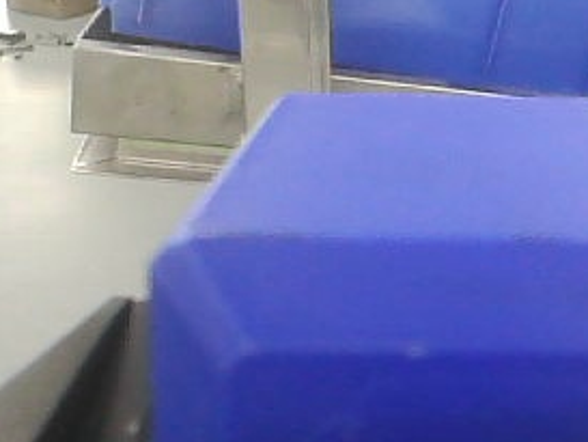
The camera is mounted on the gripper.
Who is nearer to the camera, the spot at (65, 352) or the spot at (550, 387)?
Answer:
I'd say the spot at (550, 387).
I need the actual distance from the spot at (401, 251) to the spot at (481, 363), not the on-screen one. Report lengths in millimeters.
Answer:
My estimate is 10 millimetres.
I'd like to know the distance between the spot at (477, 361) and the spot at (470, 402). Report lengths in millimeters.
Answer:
It's about 3 millimetres.
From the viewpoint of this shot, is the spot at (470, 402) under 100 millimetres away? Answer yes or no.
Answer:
Yes.
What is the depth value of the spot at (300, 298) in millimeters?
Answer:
Maybe 72 millimetres.
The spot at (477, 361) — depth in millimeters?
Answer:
Depth: 68 millimetres.
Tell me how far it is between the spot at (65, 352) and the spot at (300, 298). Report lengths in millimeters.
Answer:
It comes to 40 millimetres.
